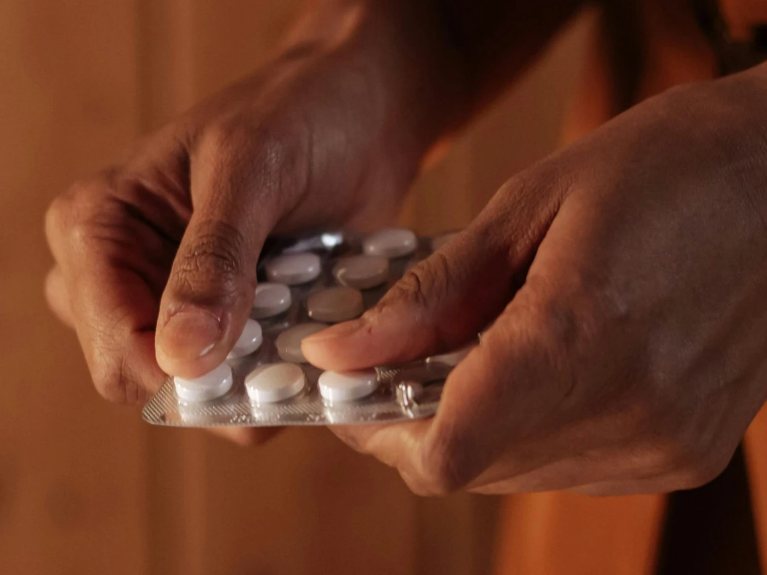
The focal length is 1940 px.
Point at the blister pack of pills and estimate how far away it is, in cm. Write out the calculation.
Pixel: (281, 334)
Endpoints: (155, 426), (446, 239)
Size in pixels = sqrt((446 - 155)**2 + (426 - 239)**2) = 346 px
True size ~ 7.8 cm
Distance = focal length * true size / size in pixels = 1940 * 7.8 / 346 = 43.7 cm
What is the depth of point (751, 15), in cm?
49.0
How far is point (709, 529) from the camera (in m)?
0.532
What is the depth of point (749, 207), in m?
0.399
